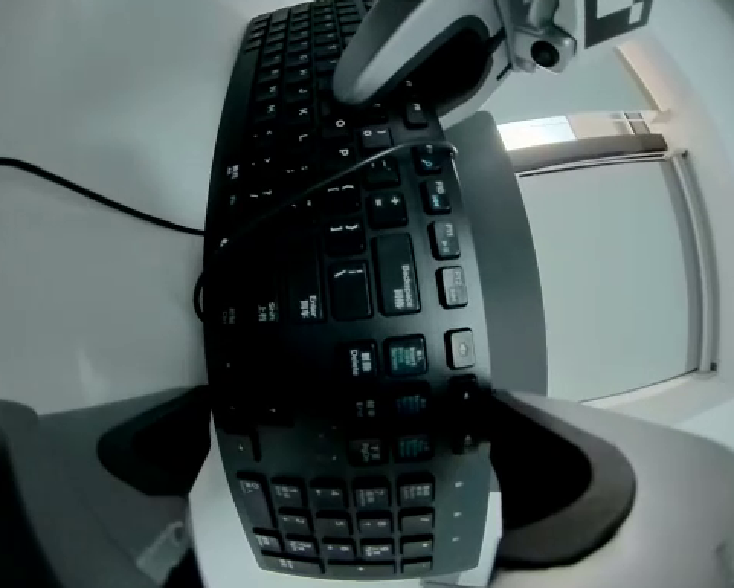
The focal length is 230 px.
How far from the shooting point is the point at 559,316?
54.1cm

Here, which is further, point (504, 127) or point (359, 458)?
point (504, 127)

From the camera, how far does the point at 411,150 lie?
102mm

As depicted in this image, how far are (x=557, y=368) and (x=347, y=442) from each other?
0.73 metres

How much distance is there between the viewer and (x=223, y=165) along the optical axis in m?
0.10

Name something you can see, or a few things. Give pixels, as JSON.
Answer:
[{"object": "thin black cable", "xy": [55, 179]}]

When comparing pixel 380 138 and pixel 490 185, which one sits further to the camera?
pixel 490 185

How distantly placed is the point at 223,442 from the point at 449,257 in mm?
138

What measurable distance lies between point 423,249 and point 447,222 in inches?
0.71

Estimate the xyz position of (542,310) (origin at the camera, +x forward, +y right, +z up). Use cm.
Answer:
(34.1, 29.8, -3.1)

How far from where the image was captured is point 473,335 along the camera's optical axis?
0.09 metres

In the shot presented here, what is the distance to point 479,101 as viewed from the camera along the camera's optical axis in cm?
11.9

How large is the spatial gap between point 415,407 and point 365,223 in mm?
82

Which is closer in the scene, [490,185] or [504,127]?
[490,185]

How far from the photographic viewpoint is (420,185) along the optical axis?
10.1 centimetres

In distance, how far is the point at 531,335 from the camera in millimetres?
348

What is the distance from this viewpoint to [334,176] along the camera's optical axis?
0.10 meters

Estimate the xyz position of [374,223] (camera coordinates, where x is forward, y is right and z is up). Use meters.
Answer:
(0.099, 0.004, 0.031)
